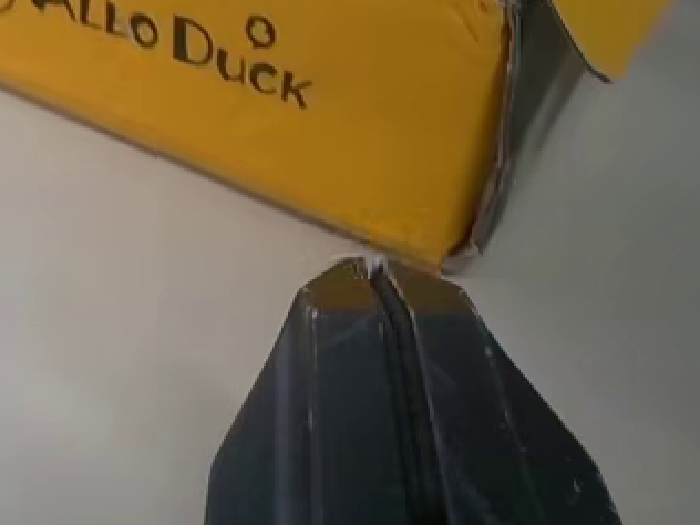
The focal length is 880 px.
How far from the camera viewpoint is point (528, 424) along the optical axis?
0.069 m

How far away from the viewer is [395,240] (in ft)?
0.535

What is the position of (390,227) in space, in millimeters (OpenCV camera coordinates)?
(7, -6, 160)

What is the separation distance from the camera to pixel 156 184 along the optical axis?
169mm

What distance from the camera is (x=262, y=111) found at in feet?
0.506

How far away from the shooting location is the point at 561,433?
0.227ft

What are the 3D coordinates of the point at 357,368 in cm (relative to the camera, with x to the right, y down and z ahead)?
(0.1, 0.9, 7.1)

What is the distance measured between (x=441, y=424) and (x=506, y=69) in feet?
0.264

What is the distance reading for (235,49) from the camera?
5.82 inches

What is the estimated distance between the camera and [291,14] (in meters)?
0.140

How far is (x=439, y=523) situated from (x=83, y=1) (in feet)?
0.419

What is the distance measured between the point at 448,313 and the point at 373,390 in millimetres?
13

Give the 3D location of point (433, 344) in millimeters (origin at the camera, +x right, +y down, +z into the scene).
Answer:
(7, 7, 74)

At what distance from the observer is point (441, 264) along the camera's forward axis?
155mm

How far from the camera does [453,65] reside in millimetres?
135
